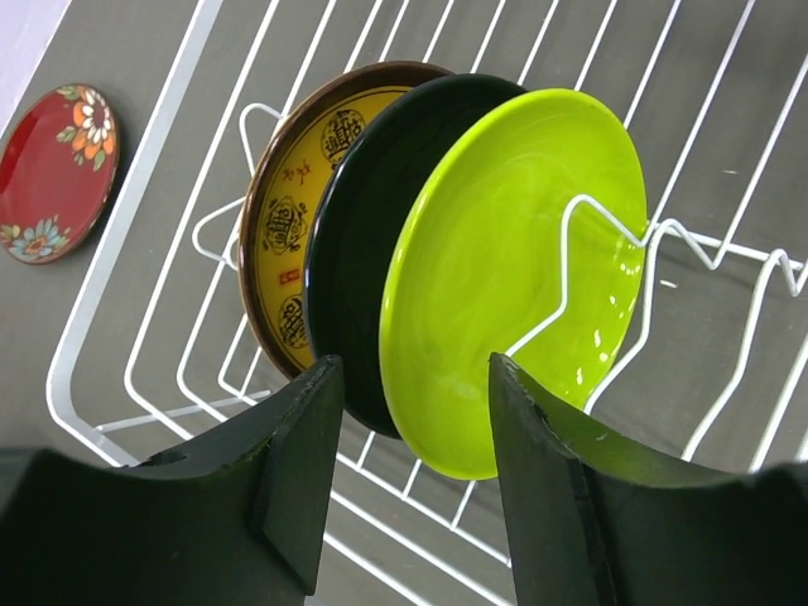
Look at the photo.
Is the yellow plate at [284, 213] positioned less than 10 centimetres from the arm's fingertips? Answer: Yes
Is the lime-green dish at [505, 278] positioned less than 2.2 centimetres from the arm's fingertips? Answer: No
Is the black dish at [359, 265] positioned less than 2 centimetres from the arm's fingertips? Answer: No
